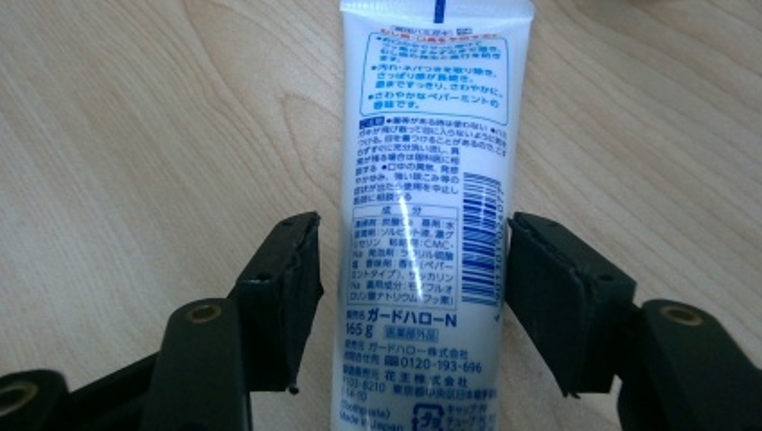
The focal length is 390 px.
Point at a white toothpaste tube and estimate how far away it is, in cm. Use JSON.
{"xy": [423, 135], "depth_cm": 10.1}
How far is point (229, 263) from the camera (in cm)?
12.5
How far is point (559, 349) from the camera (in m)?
0.074
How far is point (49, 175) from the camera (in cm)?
13.2
